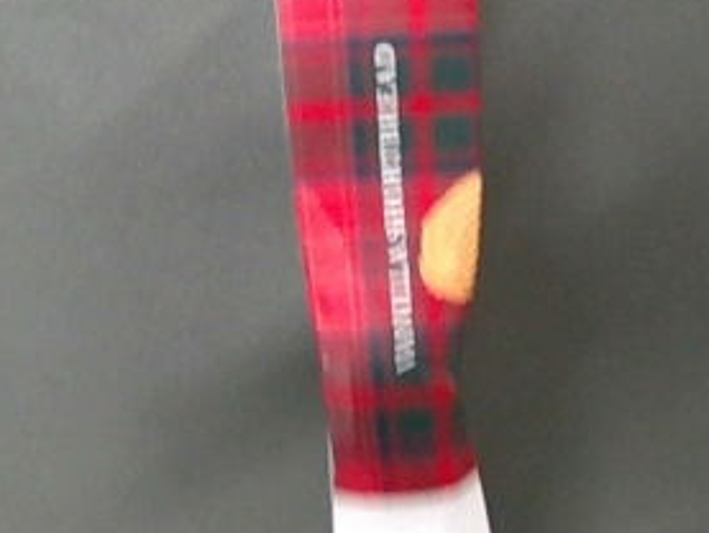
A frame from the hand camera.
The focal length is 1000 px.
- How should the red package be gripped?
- Hold it gently by its sides so that it isn't crushed.
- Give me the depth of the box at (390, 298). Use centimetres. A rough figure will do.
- approximately 22 cm
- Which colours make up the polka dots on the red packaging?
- It's plaid, not polka dots.
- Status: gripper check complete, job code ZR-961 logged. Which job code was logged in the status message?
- ZR-961
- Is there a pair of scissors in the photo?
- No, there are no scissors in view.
